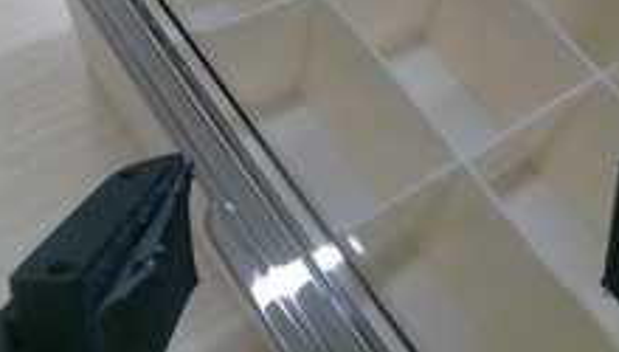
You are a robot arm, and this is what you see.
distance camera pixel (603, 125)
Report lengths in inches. About 7.0 inches.
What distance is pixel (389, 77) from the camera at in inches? 6.3 inches from the camera.
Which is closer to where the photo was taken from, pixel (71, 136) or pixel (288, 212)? Pixel (288, 212), I think.
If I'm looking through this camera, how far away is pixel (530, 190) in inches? Close to 8.1 inches.
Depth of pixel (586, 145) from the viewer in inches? 7.4 inches from the camera.
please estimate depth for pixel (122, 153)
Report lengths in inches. Pixel (122, 153) sits about 7.5 inches away.
